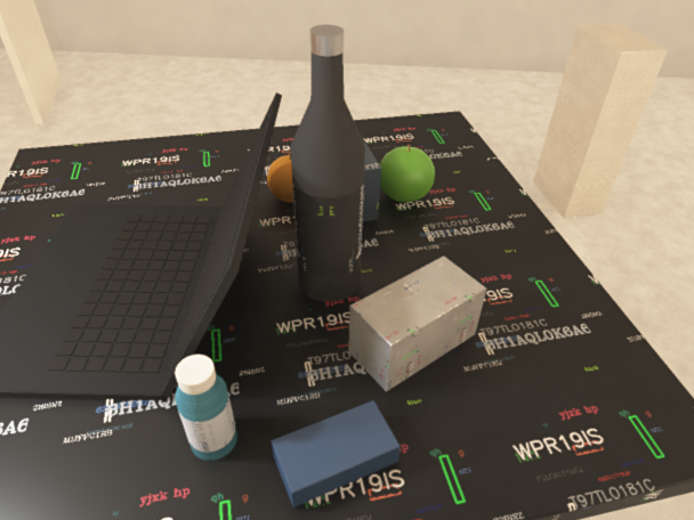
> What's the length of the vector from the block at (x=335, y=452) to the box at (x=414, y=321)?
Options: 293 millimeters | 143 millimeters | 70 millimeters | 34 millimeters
143 millimeters
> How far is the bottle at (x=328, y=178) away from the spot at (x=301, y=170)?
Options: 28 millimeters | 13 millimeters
28 millimeters
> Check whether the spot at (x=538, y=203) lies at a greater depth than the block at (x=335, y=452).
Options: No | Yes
Yes
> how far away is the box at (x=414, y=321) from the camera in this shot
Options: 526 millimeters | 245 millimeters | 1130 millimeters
526 millimeters
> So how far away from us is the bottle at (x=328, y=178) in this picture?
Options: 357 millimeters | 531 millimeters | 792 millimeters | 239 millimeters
531 millimeters
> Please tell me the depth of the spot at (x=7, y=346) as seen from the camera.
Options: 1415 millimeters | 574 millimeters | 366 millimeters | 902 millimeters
574 millimeters
